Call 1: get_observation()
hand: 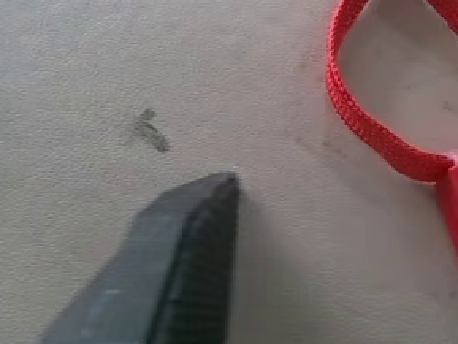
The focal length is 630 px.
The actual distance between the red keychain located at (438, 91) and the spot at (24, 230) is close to 0.07 m.
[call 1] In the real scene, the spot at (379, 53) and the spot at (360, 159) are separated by 0.02 m, point to point.
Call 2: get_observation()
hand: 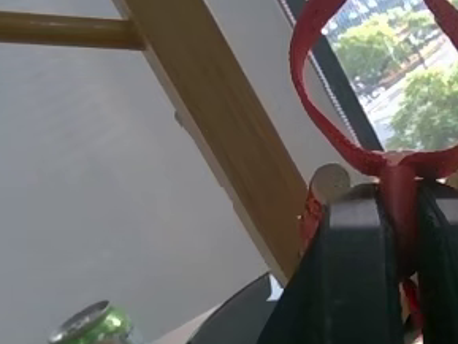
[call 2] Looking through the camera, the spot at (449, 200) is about 0.08 m away.
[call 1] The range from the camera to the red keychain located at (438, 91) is 0.11 m.
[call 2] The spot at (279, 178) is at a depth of 0.18 m.
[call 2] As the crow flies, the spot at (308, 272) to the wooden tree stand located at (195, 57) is 0.12 m.
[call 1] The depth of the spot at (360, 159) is 0.11 m.
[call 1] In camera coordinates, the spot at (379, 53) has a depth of 0.11 m.
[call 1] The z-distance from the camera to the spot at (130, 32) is 0.12 m.
